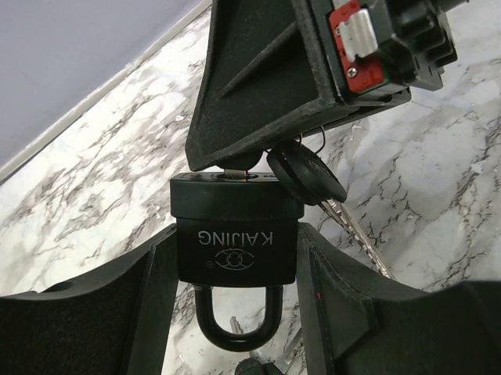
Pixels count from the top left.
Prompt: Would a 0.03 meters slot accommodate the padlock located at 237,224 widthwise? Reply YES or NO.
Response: NO

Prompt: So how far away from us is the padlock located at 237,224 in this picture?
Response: 125 millimeters

